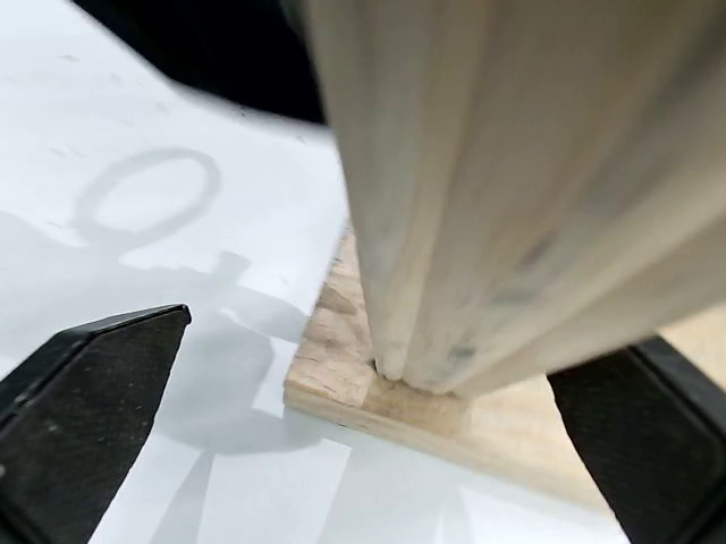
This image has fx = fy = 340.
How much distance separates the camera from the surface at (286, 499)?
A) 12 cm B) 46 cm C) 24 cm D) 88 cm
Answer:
A
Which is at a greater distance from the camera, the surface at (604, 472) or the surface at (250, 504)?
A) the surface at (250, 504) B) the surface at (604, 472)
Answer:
A
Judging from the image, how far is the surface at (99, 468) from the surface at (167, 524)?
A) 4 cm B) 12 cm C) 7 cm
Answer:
C
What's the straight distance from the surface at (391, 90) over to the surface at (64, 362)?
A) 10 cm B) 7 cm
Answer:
B
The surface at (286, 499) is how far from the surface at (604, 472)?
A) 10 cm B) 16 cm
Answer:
A
